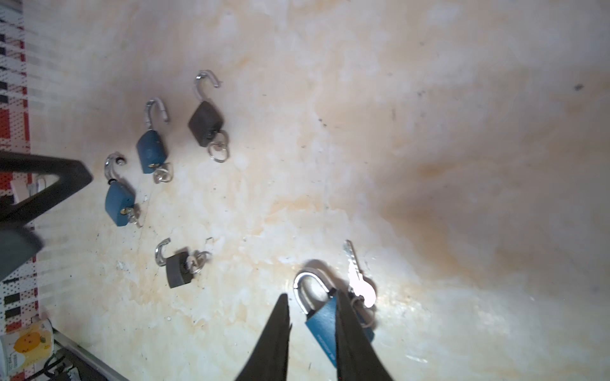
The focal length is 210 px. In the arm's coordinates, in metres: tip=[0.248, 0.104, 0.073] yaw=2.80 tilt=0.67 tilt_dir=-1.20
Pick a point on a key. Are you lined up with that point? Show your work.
Key: at (361, 286)
Where the gripper would land if lowered vertically: (349, 263)
Error right in the picture: about 0.008 m
Error up in the picture: about -0.014 m
Picture right, in the arm's axes = (cos(yaw), sin(yaw)) = (cos(2.80), sin(2.80)) = (-0.942, 0.335)
Picture up, in the arm's axes = (-sin(yaw), cos(yaw)) = (-0.335, -0.942)
Move = error right * picture right + error up * picture up = 0.008 * (-0.942, 0.335) + (-0.014) * (-0.335, -0.942) = (-0.003, 0.016) m
Goal = tip + move = (0.248, 0.104) + (-0.003, 0.016) = (0.245, 0.120) m
Distance to move = sqrt((-0.003)^2 + 0.016^2) = 0.016 m
Lined up (within 0.02 m)? 0.016 < 0.02, so yes
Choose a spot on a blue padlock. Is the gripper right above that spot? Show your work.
Blue padlock: at (119, 196)
Where the gripper would land if lowered vertically: (349, 263)
Error right in the picture: about -0.301 m
Error up in the picture: about 0.041 m
Picture right, in the arm's axes = (cos(yaw), sin(yaw)) = (cos(2.80), sin(2.80)) = (-0.942, 0.335)
Picture up, in the arm's axes = (-sin(yaw), cos(yaw)) = (-0.335, -0.942)
Move = error right * picture right + error up * picture up = -0.301 * (-0.942, 0.335) + 0.041 * (-0.335, -0.942) = (0.270, -0.139) m
Goal = tip + move = (0.248, 0.104) + (0.270, -0.139) = (0.518, -0.035) m
Distance to move = sqrt(0.270^2 + (-0.139)^2) = 0.304 m
Lined up (within 0.02 m)? 0.304 >= 0.02, so no
